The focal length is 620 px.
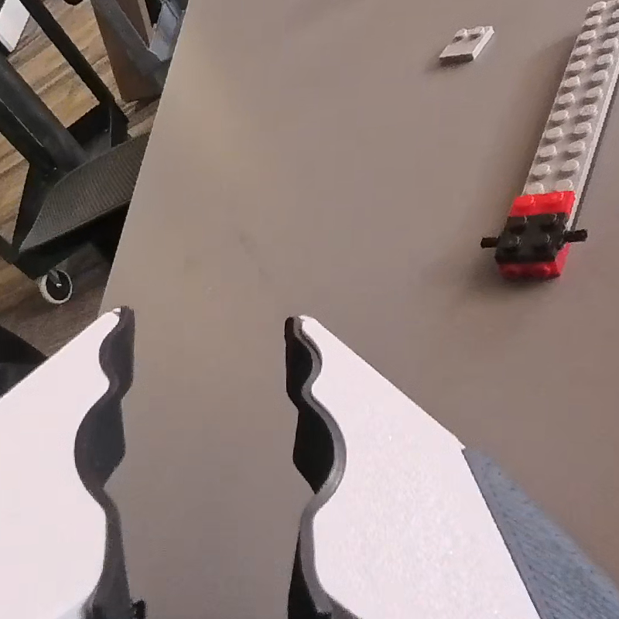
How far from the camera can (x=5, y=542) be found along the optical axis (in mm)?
69

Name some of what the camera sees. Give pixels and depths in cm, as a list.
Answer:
- partly built grey plate (569, 131): 22.3 cm

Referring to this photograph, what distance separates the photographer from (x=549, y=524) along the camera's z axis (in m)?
0.086

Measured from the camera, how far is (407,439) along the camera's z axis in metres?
0.098

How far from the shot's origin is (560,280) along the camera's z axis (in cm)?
19.5

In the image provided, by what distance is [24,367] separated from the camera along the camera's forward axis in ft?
0.990

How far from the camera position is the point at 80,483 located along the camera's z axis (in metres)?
0.080

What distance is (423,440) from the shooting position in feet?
0.324

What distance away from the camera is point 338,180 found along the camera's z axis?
0.280 meters
